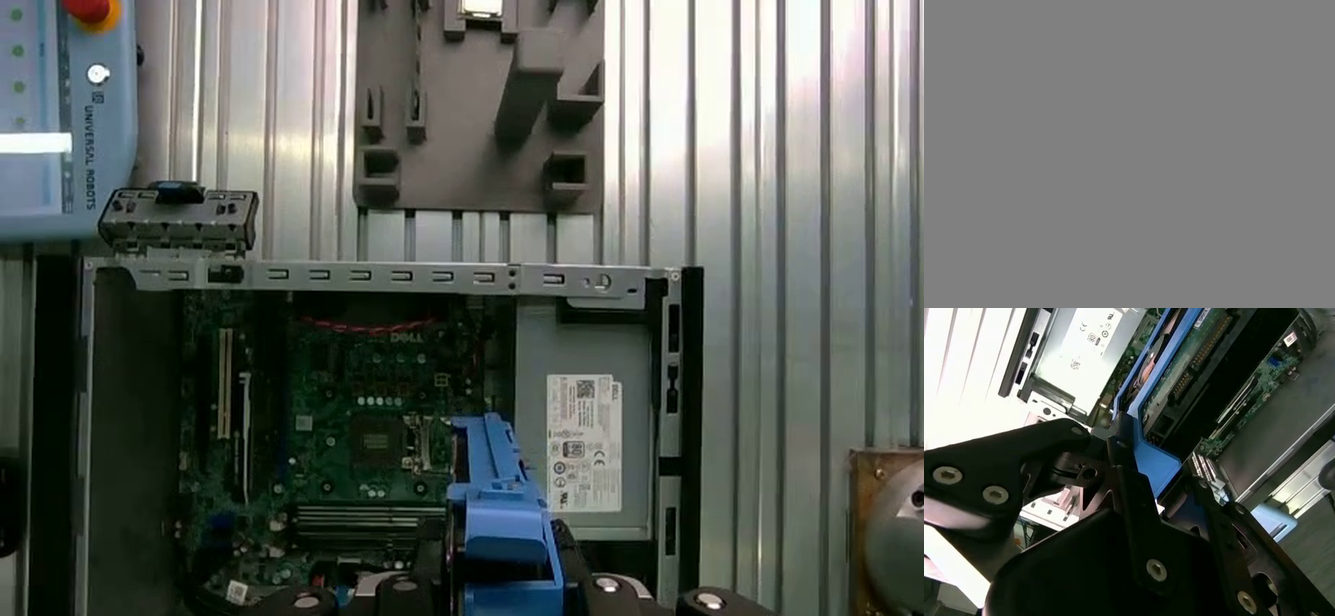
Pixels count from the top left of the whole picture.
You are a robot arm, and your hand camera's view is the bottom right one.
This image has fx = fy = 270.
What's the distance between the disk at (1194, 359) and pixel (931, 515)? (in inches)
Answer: 4.5
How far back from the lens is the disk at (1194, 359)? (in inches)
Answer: 4.8
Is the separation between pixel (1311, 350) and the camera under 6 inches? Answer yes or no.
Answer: No.
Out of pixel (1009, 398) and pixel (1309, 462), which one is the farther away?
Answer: pixel (1309, 462)
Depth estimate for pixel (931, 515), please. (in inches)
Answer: 2.5
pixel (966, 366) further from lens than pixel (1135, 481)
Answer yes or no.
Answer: Yes.
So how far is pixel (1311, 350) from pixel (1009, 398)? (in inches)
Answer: 17.3
